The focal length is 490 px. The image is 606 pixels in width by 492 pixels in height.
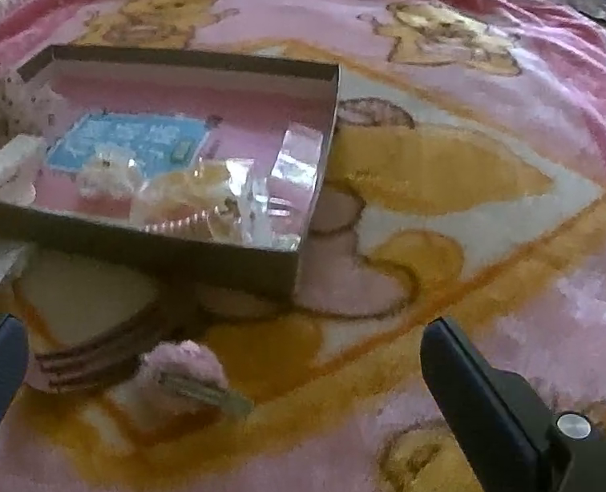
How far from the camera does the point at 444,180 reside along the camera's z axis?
36.8 cm

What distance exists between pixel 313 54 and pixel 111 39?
243mm

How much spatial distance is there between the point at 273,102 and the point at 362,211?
147 mm

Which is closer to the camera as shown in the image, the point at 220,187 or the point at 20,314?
the point at 20,314

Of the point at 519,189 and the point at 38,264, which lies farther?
the point at 519,189

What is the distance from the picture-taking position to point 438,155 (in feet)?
1.280

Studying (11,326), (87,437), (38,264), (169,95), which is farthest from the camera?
(169,95)

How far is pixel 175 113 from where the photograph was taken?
404mm

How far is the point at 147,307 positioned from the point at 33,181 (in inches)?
6.28

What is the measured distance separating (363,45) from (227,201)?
1.090 feet

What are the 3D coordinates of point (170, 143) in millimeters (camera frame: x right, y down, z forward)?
(-104, -80, 372)

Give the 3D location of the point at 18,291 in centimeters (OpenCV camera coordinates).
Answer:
(-17.3, 3.2, 26.6)

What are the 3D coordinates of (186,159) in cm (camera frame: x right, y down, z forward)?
(-8.8, -6.5, 36.1)

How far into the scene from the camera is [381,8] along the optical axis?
0.608 meters

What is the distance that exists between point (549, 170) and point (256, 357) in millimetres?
294

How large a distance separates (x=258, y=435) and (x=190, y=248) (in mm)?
108

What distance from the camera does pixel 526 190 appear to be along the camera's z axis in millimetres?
364

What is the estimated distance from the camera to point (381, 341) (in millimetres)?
268

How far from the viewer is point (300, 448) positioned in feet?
0.718

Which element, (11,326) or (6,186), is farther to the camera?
(6,186)

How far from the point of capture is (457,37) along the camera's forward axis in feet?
1.842

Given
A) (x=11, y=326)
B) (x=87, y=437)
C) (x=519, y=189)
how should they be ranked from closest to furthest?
1. (x=11, y=326)
2. (x=87, y=437)
3. (x=519, y=189)

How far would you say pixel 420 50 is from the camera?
528mm
